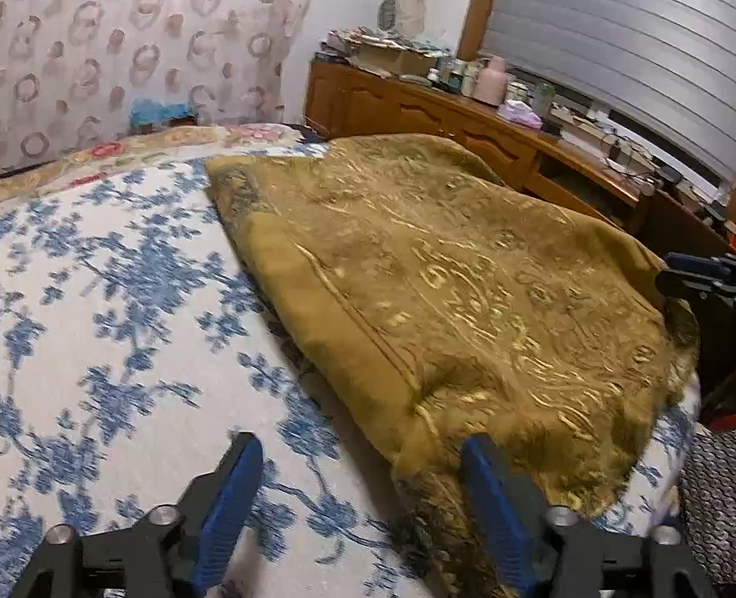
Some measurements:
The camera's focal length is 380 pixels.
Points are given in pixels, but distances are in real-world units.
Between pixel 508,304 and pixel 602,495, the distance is 0.110 m.
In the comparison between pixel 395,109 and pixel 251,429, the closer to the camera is pixel 251,429.
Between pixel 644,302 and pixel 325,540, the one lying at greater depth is pixel 644,302.
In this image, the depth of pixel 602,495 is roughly 0.138 m.
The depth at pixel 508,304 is 0.197 m.
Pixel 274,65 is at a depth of 1.738 m.
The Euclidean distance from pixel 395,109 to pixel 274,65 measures 0.759 m.
